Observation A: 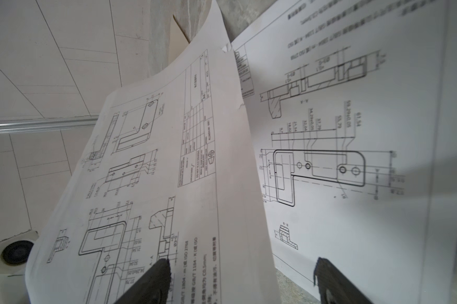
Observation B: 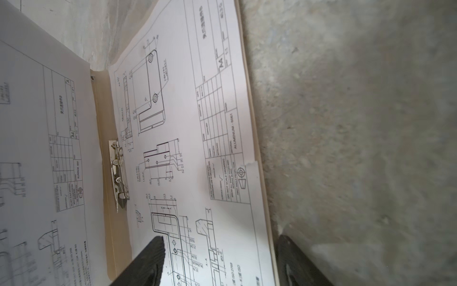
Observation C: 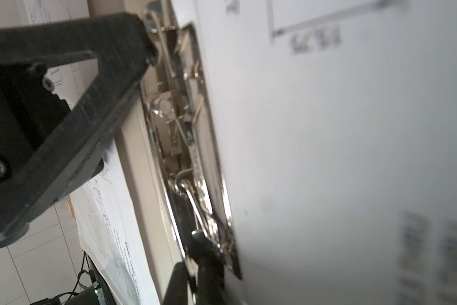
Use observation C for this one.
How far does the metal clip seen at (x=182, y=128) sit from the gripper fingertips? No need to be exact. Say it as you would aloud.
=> five centimetres
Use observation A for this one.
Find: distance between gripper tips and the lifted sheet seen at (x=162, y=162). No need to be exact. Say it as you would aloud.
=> ten centimetres
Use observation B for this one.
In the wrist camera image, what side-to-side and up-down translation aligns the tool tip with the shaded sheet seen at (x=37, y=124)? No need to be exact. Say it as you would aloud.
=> left sixteen centimetres, then up four centimetres
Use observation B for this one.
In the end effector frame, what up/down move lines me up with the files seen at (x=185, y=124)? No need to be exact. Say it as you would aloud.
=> up four centimetres
